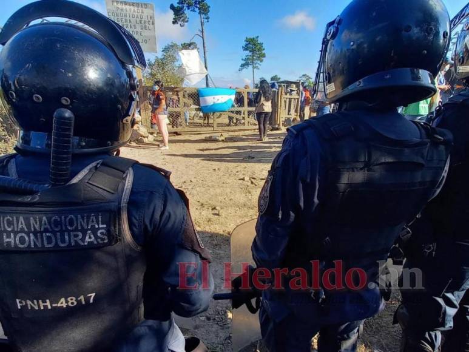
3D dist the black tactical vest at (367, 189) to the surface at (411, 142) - 6.7 inches
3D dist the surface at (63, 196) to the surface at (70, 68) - 11.5 inches
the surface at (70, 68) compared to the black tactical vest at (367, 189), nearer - the surface at (70, 68)
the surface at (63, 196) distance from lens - 26.6 inches
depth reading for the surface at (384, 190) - 35.2 inches
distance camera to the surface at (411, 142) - 34.9 inches
